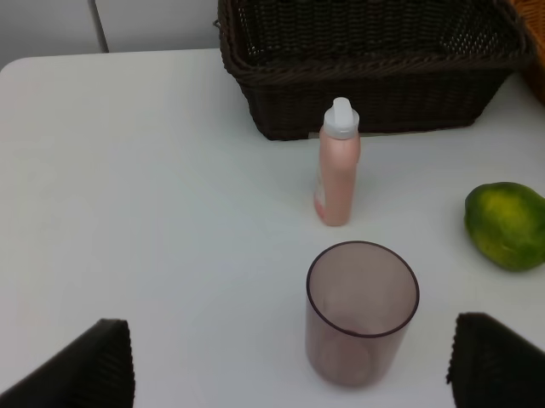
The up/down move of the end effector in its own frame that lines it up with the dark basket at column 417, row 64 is 1.1 cm up.
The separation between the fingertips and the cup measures 25.4 cm.
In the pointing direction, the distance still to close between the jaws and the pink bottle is 29.4 cm.
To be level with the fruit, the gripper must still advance 27.1 cm.
